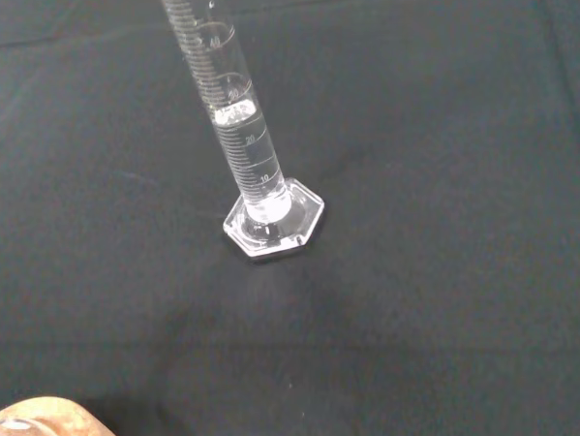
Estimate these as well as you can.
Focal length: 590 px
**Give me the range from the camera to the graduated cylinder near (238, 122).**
0.295 m.

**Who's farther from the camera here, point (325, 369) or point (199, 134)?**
Point (199, 134).

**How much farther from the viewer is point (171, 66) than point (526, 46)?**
0.092 m.

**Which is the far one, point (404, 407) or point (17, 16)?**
Point (17, 16).

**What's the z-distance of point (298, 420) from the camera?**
0.270 m.

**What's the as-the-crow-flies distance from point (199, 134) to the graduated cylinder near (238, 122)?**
0.148 m.

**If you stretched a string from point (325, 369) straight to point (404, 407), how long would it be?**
0.041 m.

